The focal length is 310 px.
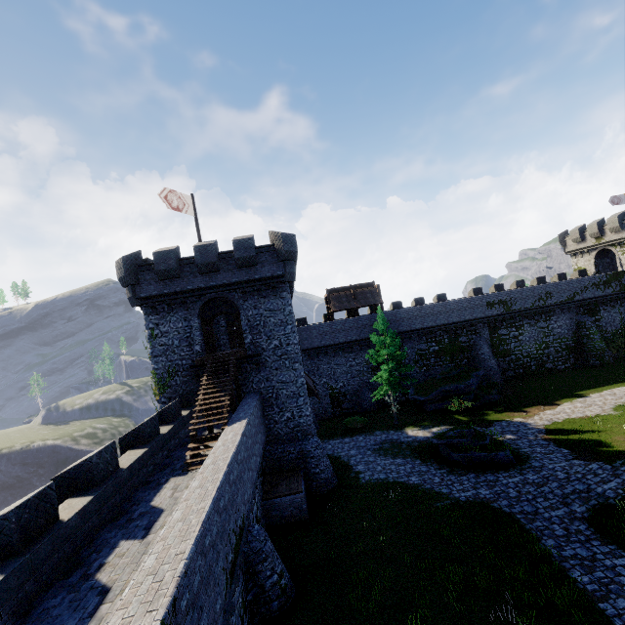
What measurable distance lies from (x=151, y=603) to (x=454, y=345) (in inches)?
1456

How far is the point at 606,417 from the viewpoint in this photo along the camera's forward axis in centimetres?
2288

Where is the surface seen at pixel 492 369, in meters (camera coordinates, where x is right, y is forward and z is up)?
(20.36, 35.31, -6.46)

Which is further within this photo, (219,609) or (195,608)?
(219,609)

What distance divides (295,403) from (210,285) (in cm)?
974

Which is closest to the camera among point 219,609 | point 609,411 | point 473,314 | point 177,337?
point 219,609

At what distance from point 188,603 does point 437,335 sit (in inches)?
1377

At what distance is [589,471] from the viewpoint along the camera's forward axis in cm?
1586

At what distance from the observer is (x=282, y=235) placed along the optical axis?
2052 centimetres

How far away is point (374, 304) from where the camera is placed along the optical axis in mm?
35719

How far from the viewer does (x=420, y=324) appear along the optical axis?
36000 mm

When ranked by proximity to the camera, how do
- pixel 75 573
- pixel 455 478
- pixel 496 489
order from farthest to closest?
1. pixel 455 478
2. pixel 496 489
3. pixel 75 573

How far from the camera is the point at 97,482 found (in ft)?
33.4

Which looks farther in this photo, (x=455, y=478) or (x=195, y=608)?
(x=455, y=478)

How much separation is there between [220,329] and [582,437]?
2818cm

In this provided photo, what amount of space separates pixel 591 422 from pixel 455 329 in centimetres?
1568

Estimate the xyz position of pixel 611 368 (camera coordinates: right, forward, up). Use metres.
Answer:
(32.15, 33.56, -6.03)

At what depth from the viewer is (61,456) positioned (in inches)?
2899

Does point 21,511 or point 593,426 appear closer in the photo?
point 21,511

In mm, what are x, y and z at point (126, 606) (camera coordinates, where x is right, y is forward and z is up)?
(-3121, 5242, -4939)

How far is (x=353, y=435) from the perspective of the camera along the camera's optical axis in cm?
2798

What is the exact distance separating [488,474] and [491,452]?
1396mm

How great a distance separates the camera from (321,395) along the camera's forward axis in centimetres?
3547
